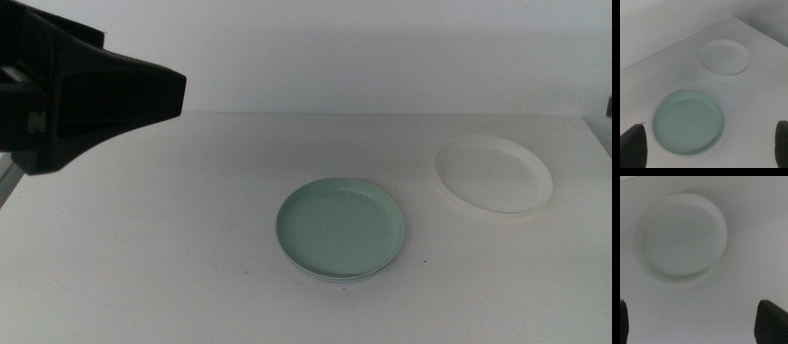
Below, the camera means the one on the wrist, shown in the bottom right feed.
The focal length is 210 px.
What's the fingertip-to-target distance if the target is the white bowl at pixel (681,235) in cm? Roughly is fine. 31 centimetres
